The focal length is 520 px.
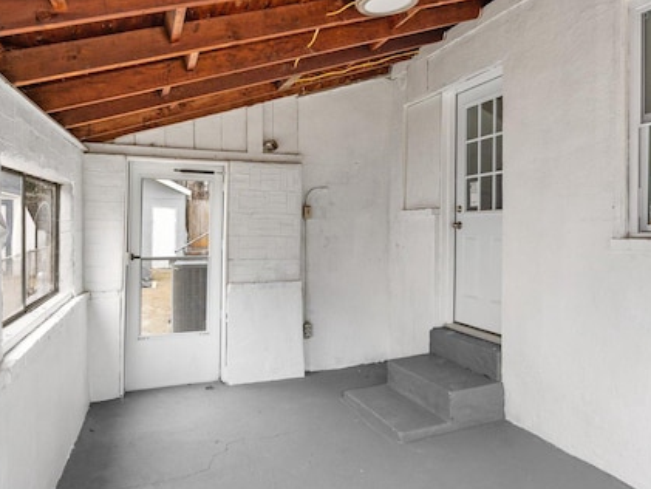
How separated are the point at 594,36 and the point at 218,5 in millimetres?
2038

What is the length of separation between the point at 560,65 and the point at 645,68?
516 millimetres

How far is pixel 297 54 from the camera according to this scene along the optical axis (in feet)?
10.2

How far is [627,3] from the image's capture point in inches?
103

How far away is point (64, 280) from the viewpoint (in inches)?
157

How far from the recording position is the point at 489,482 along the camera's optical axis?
9.22 feet

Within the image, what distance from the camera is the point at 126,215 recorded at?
14.9 feet

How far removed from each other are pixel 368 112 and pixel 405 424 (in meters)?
3.05

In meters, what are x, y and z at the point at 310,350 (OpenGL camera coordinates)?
(-0.13, -1.02, -5.08)

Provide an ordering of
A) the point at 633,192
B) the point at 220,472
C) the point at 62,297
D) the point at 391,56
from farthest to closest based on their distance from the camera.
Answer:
the point at 391,56 → the point at 62,297 → the point at 220,472 → the point at 633,192

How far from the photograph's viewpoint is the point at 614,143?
266cm

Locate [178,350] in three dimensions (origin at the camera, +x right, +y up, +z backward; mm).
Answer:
(-1279, -930, -4746)

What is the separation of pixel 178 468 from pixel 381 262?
109 inches

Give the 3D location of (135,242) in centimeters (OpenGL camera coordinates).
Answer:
(-162, 3, -464)

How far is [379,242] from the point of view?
5.26 m

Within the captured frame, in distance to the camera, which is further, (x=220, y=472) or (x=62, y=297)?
(x=62, y=297)

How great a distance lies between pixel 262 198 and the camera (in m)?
4.79

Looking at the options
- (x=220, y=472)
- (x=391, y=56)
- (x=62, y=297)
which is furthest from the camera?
(x=391, y=56)

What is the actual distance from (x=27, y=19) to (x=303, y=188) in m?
3.29

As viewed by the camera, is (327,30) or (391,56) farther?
(391,56)

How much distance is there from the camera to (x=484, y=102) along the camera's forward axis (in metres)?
4.07

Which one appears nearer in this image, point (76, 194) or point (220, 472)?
point (220, 472)

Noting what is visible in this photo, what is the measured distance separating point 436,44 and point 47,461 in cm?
397
